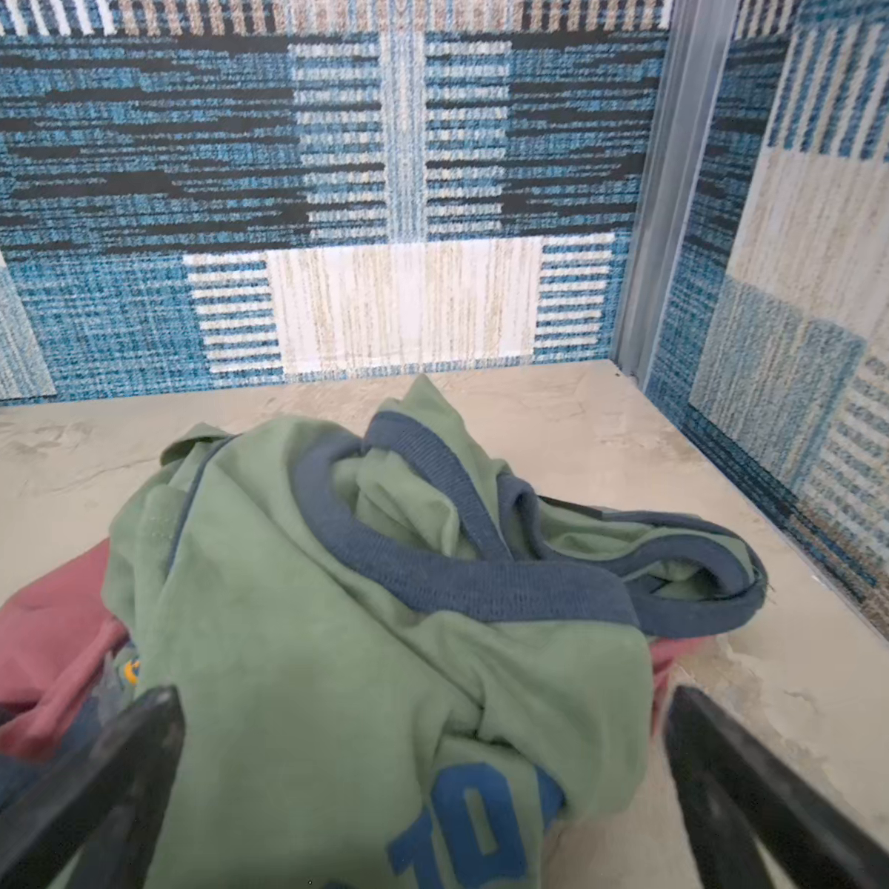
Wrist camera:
quick check: the red-pink garment at pixel [38, 656] left or right of the tool tip Hmm, left.
For alignment with the cloth at pixel [394, 621], what lateral step should the arm take? That's 0.6 cm left.
Forward gap along the gripper's axis between gripper tips and the red-pink garment at pixel [38, 656]? 7.9 cm along the approach axis.
How much approach distance remains between the fingertips and the cloth at pixel [394, 621]? Approx. 4.0 cm.
